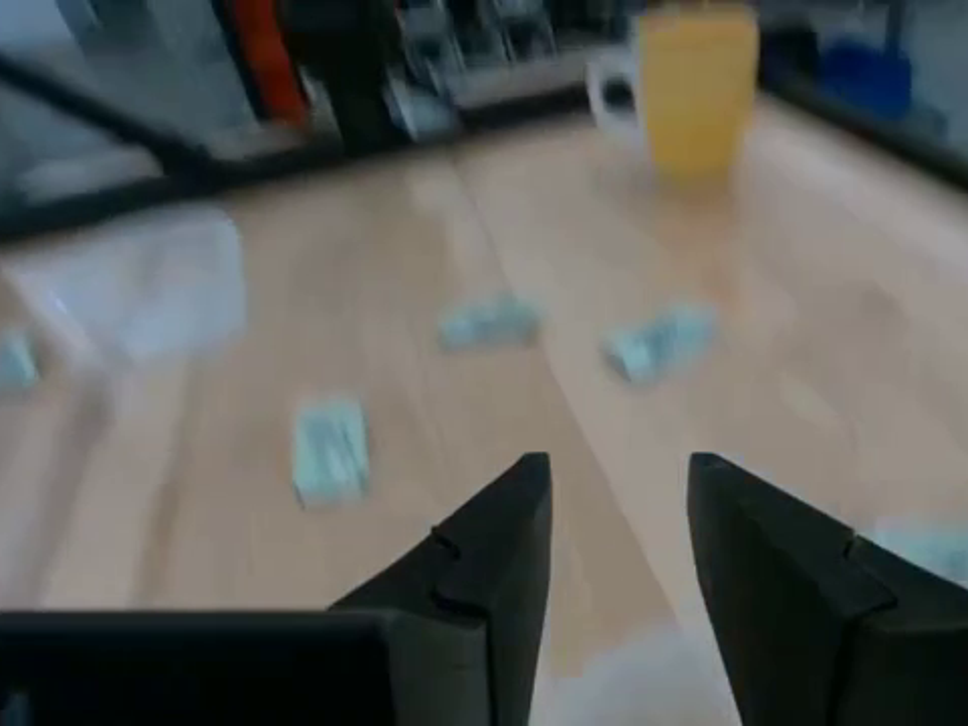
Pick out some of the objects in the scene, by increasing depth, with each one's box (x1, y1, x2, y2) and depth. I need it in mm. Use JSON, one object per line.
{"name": "white object", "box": [532, 623, 738, 726], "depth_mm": 208}
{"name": "light green block", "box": [292, 397, 369, 508], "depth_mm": 307}
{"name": "light green block", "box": [605, 305, 718, 383], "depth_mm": 337}
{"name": "light green block", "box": [438, 292, 540, 351], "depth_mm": 373}
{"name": "yellow mug", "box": [587, 6, 758, 179], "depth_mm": 419}
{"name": "white object", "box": [6, 206, 246, 369], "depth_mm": 452}
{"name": "white object", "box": [587, 46, 647, 151], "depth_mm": 458}
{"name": "blue object", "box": [819, 38, 914, 121], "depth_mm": 2378}

